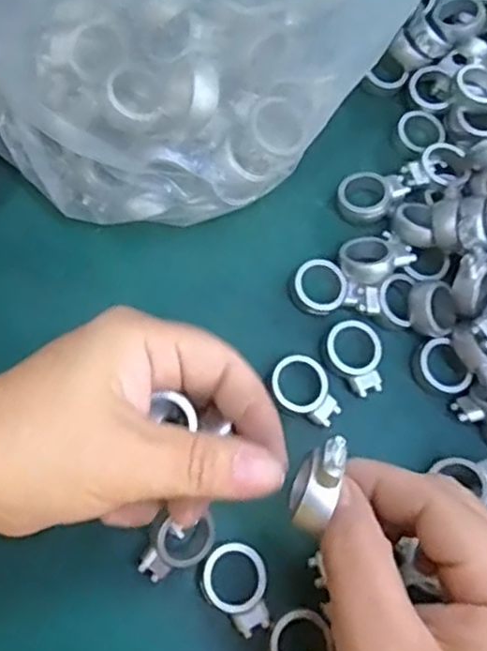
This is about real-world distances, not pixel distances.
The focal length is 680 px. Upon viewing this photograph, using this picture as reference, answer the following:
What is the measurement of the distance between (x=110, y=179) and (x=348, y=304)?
12.6 centimetres

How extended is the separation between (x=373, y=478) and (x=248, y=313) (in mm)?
114

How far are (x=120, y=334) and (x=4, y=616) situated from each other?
13.1cm

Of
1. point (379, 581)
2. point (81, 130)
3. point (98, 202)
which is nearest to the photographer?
point (379, 581)

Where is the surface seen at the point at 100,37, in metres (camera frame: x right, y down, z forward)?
(-0.055, -0.112, 0.250)

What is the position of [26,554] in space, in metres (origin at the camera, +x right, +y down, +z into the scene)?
(-0.087, 0.091, 0.276)

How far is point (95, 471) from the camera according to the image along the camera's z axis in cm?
21.0

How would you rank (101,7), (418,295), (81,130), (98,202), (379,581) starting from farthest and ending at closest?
(418,295), (98,202), (81,130), (101,7), (379,581)

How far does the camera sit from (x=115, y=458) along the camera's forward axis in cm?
21.1

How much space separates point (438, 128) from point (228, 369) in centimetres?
20.6

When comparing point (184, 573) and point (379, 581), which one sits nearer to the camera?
point (379, 581)

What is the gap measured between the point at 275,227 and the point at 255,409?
12.9 cm

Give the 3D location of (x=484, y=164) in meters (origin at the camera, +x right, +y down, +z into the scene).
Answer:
(0.117, -0.080, 0.340)

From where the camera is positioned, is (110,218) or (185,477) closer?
(185,477)

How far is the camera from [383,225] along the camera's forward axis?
0.35 m

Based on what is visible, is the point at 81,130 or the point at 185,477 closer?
the point at 185,477

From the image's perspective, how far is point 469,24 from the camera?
35.7cm

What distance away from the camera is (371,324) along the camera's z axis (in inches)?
12.95

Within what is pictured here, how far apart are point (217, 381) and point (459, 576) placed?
91mm

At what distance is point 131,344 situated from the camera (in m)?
0.22

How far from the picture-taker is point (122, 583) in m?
0.28

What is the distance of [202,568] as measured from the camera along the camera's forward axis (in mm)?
286

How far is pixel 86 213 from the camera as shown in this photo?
11.94 inches
